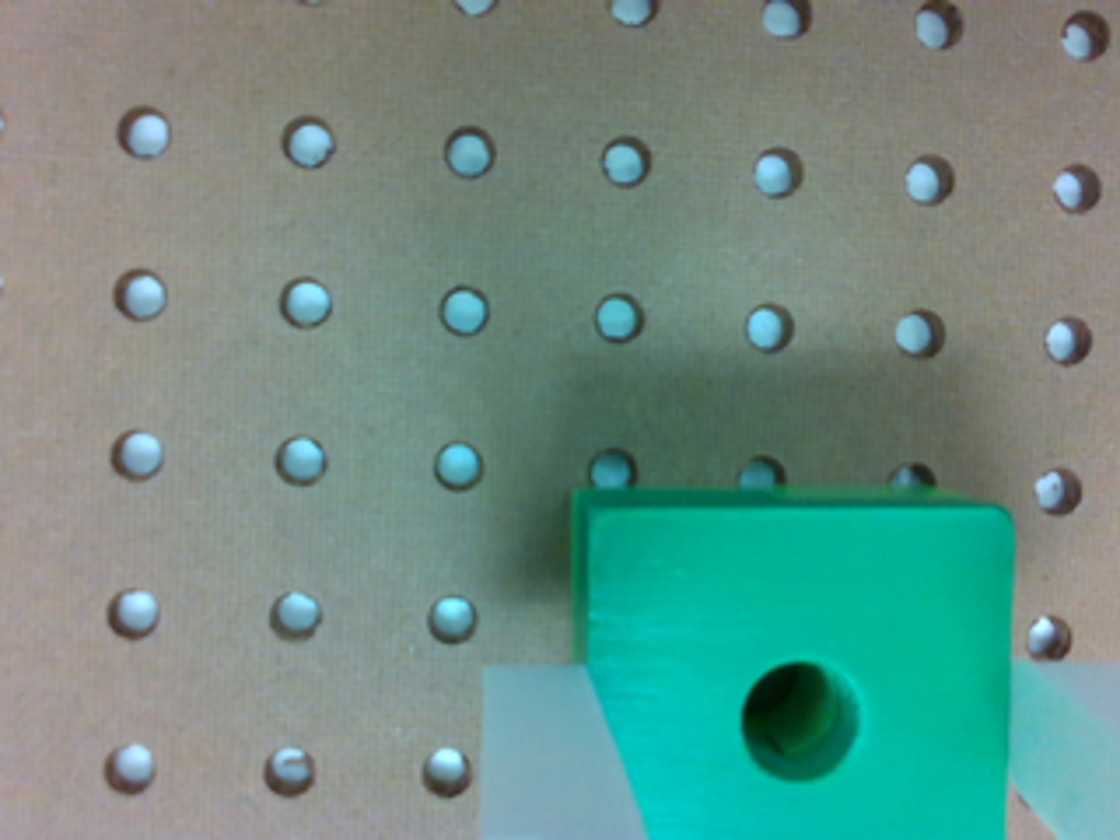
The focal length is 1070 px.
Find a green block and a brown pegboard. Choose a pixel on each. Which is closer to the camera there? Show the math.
Green block: at (848, 610), depth: about 14.6 cm
Brown pegboard: at (558, 78), depth: about 17.4 cm
Depths: 14.6 < 17.4
Closer: green block
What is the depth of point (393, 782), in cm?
17.7
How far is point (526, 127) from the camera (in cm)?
17.4
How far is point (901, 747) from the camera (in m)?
0.15
